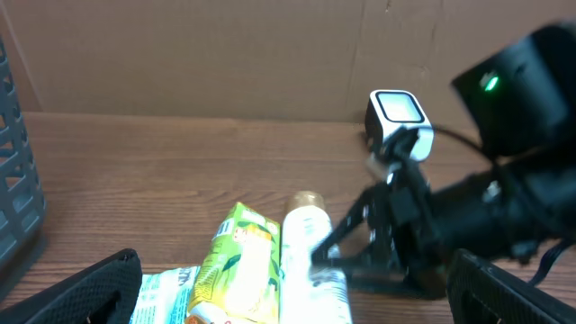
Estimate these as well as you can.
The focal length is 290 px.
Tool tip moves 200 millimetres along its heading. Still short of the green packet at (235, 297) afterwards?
No
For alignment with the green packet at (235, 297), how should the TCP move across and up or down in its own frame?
4.0 centimetres left, 11.7 centimetres down
